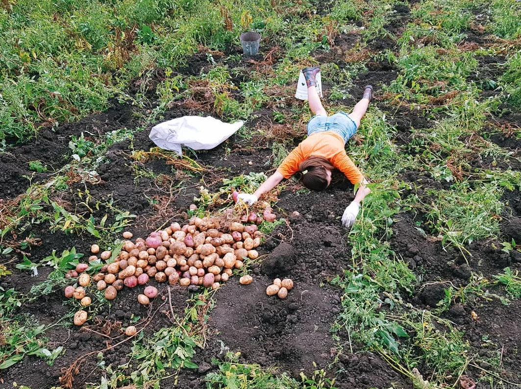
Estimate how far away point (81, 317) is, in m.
2.699
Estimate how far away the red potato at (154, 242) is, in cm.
304.7
